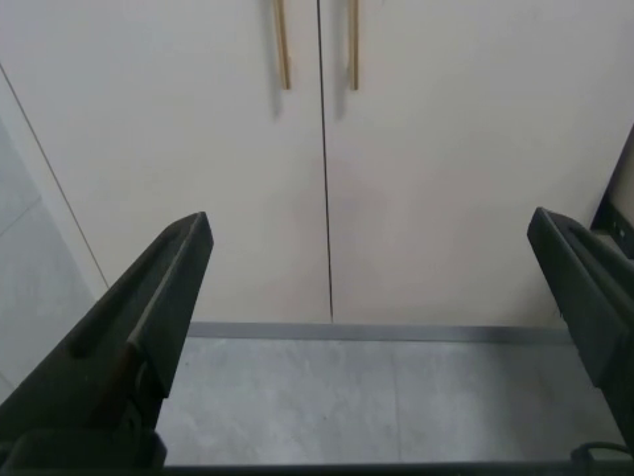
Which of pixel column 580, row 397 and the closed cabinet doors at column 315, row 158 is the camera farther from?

The more distant is pixel column 580, row 397.

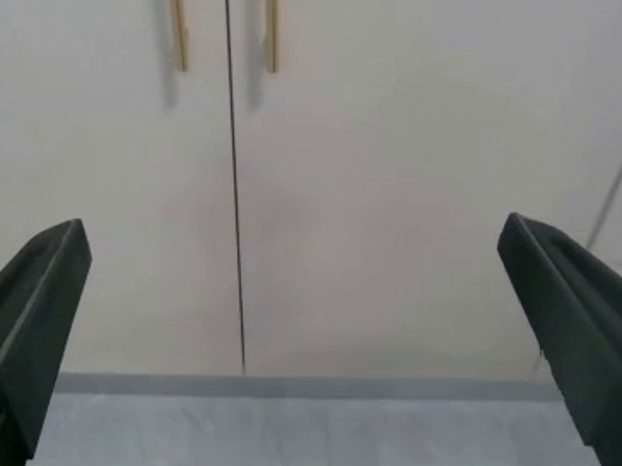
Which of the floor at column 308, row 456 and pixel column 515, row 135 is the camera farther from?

The more distant is the floor at column 308, row 456.

